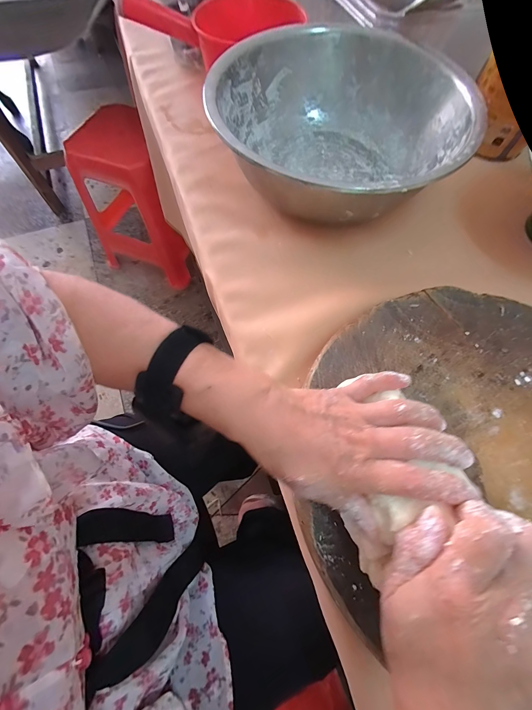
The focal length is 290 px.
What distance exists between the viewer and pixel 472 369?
28.6 centimetres

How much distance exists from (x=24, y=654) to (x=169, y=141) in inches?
23.97

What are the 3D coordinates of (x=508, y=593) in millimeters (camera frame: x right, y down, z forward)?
(119, 117, 141)

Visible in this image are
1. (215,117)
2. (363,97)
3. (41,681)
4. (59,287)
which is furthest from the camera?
(363,97)

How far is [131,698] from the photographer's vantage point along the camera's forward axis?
233 millimetres

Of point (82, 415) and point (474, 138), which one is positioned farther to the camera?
point (474, 138)

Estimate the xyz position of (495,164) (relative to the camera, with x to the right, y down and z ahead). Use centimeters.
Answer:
(38.6, -32.1, 48.2)

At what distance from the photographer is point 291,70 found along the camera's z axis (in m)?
0.45

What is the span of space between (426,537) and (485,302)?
0.27 metres

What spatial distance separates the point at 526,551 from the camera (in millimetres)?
146

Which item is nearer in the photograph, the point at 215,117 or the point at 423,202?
the point at 215,117

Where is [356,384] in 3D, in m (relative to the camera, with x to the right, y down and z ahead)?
(0.071, 0.023, 0.224)

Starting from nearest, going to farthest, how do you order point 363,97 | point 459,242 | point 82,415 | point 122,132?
point 82,415, point 459,242, point 363,97, point 122,132

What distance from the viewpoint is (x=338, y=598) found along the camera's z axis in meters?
0.21

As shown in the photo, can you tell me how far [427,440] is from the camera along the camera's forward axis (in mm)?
182

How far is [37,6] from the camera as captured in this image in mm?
701

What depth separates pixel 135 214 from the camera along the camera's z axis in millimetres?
1422

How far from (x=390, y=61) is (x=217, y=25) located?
0.30 meters

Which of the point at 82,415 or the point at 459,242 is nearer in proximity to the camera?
the point at 82,415

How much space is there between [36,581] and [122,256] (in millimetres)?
1241

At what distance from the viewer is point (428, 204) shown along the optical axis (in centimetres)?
42.5

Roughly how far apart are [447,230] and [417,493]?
0.41 meters

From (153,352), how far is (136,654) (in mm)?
247
